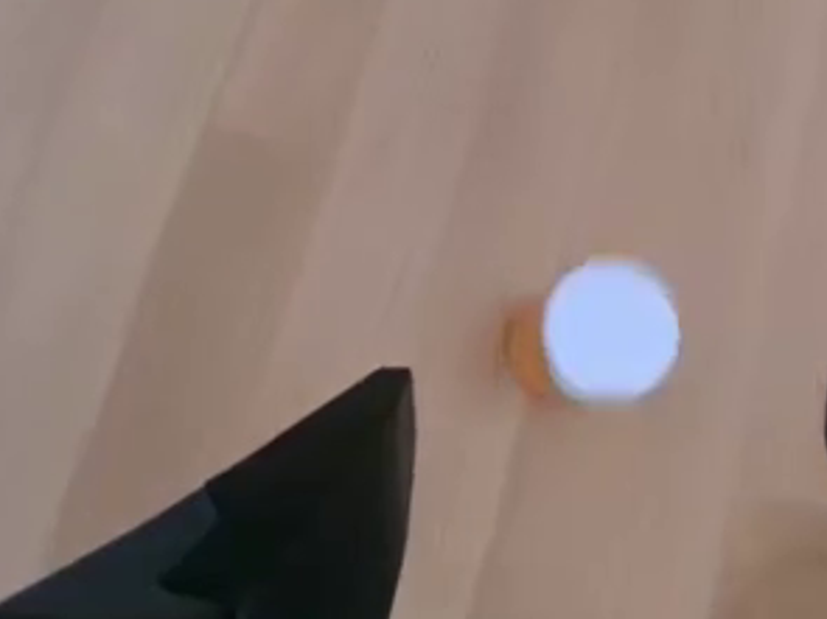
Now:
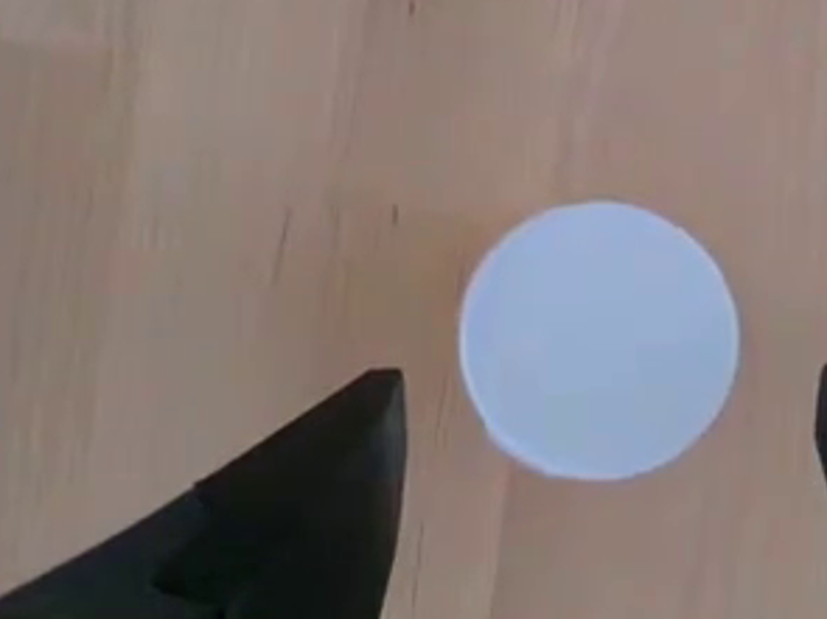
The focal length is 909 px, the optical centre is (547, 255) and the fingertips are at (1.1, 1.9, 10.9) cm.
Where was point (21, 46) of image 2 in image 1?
[269, 133]
